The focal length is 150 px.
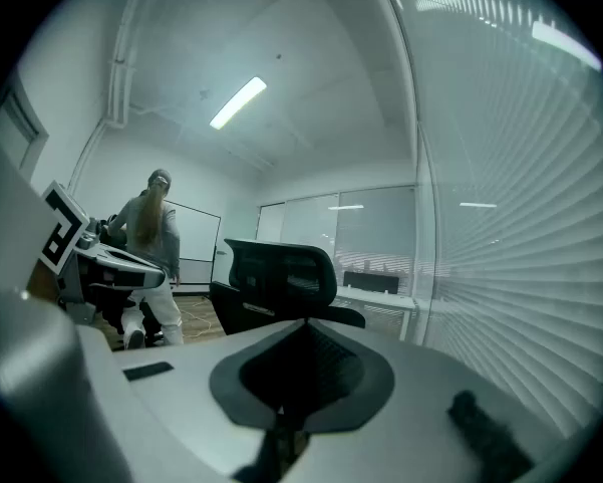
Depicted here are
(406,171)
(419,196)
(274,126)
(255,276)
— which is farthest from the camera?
(274,126)

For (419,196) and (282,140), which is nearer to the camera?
(419,196)

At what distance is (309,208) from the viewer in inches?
118.51

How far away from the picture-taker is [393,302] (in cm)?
147.2

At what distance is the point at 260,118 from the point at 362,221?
9.193 feet

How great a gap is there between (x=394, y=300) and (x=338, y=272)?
102.5 cm

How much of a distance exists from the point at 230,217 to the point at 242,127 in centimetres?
206.7

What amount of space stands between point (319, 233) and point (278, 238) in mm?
1062

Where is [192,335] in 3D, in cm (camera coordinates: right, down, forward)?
(-140.0, 118.6, 150.0)

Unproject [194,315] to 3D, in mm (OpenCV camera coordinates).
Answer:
(-1768, 1203, 2043)

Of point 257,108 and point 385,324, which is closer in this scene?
point 385,324

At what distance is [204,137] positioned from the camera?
2.842 meters

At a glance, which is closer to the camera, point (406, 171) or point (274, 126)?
point (406, 171)

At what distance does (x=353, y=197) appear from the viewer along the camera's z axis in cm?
250.3

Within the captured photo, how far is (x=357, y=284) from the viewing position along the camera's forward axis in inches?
87.04

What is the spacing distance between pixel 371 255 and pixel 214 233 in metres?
2.924

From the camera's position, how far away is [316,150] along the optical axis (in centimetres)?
318.0

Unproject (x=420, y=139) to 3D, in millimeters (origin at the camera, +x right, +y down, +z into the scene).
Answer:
(1110, -974, 1036)

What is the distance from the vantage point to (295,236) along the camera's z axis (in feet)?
10.160

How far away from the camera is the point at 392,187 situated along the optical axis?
2.131 meters

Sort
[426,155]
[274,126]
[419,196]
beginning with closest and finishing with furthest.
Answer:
[426,155] → [419,196] → [274,126]

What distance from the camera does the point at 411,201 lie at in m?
1.934

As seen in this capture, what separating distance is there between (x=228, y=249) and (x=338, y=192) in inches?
109.54
